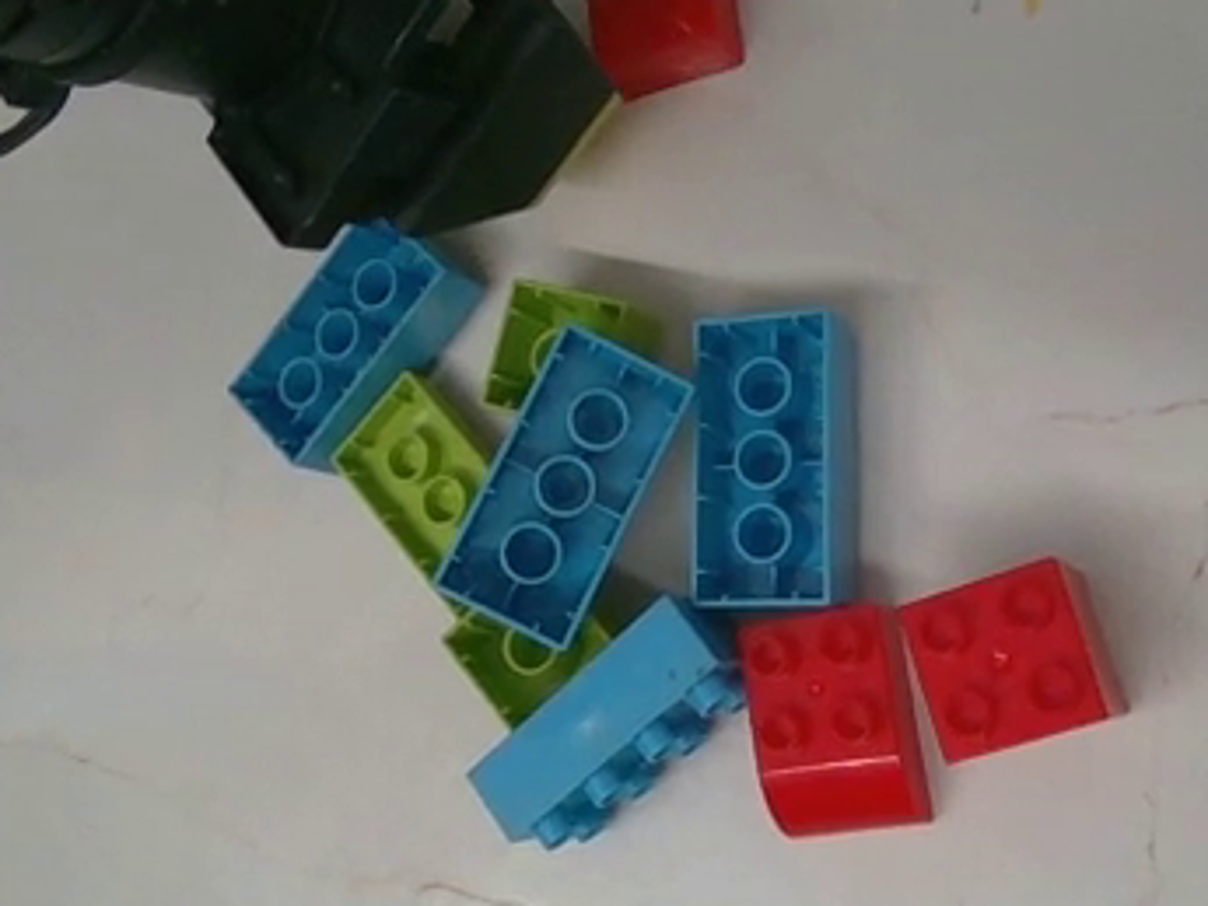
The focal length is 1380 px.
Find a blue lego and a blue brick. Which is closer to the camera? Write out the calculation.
Blue lego: pixel (660, 690), depth ≈ 29.2 cm
Blue brick: pixel (386, 306), depth ≈ 34.1 cm
Compare the depths: 29.2 < 34.1
Closer to the camera: blue lego
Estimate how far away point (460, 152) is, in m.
0.29
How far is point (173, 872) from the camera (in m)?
0.38
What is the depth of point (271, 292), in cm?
38.4
